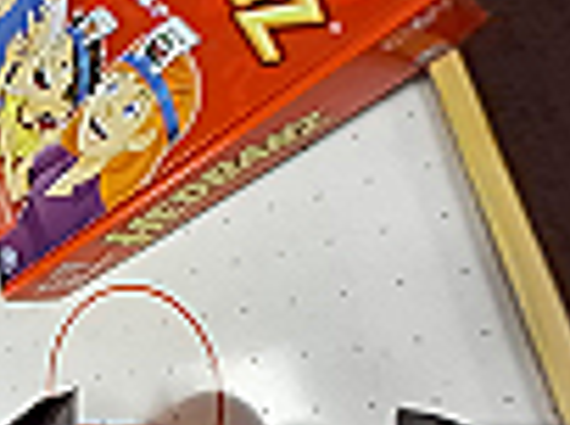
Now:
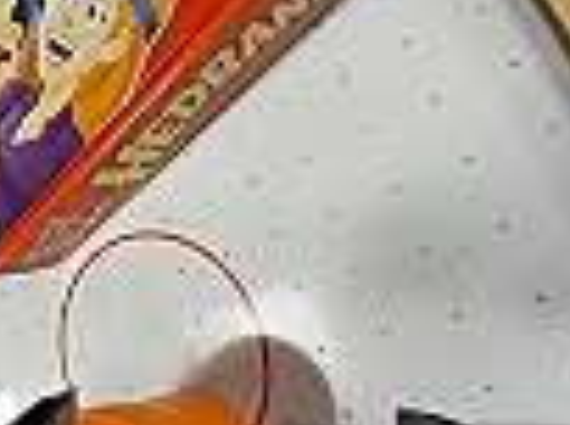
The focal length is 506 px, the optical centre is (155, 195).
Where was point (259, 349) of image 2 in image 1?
[216, 402]
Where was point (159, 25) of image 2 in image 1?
[177, 133]
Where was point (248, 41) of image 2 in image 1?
[245, 158]
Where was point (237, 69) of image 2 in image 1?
[236, 174]
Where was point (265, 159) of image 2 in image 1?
[247, 246]
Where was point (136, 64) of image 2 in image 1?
[156, 158]
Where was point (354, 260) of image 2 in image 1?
[304, 345]
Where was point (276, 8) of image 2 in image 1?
[270, 137]
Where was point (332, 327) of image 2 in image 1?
[277, 395]
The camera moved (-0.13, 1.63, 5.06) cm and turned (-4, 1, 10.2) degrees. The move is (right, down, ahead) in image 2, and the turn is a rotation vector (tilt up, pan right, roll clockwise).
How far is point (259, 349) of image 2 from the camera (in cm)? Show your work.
Same point in image 1: (216, 402)
Lens distortion: small
With the camera's turn undone = (216, 402) rotated by (4, -1, -10.2) degrees = (237, 349)
Disparity in x = 237 - 259 = -22 px
Pixels from centre = 237 - 155 = 82 px
Depth = (focal length × move right - pixels from centre × move ahead) / disparity = (506 × (-0.13) - 82 × 5.06) / (-22) = (-65.78 - 414.92) / (-22) = -480.7 / (-22) = 21.8 cm
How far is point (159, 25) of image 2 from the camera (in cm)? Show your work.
Same point in image 1: (177, 133)
Lens distortion: small
With the camera's turn undone = (177, 133) rotated by (4, -1, -10.2) degrees = (154, 95)
Disparity in y = 95 - 25 = 70 px
Pixels from centre = 95 - 195 = -100 px
Depth = (focal length × move down - pixels from centre × move ahead) / disparity = (506 × 1.63 - (-100) × 5.06) / 70 = (824.78 - (-506)) / 70 = 1330.78 / 70 = 19.0 cm
